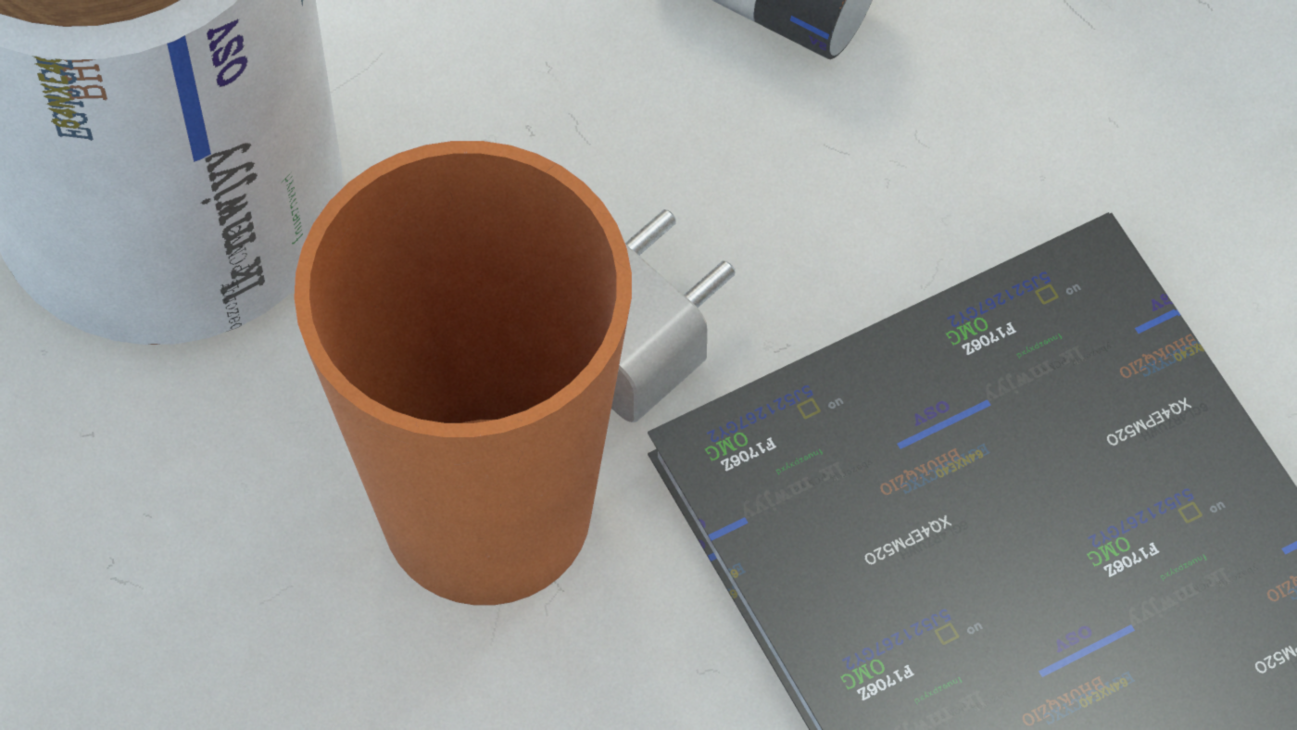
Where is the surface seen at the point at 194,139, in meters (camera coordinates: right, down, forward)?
(-0.094, -0.047, 0.761)

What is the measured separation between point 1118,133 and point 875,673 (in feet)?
0.511

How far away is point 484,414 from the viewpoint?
0.825 metres

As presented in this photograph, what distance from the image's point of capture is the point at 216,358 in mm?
839

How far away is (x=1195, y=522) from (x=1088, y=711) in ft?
0.170

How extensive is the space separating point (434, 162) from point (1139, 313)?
180 mm

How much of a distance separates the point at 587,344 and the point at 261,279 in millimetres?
92

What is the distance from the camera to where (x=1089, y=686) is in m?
0.788

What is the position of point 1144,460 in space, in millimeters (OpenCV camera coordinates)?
(110, 21, 813)

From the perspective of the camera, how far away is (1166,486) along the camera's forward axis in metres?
0.810

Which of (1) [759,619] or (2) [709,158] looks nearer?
(1) [759,619]

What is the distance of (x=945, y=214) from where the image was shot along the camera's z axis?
2.806 feet

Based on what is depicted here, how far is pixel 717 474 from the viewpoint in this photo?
81.2cm

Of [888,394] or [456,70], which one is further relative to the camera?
[456,70]

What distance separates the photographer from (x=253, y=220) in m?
0.802

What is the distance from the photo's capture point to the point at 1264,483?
2.657 feet

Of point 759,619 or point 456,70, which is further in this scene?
point 456,70
